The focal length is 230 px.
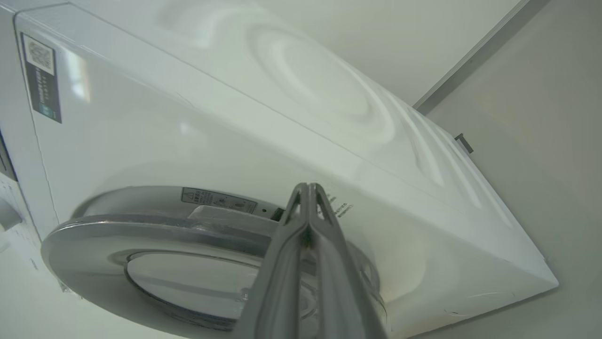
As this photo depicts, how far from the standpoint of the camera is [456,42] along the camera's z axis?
0.580 meters

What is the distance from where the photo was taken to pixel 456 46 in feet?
1.928

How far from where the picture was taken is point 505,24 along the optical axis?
52.4cm
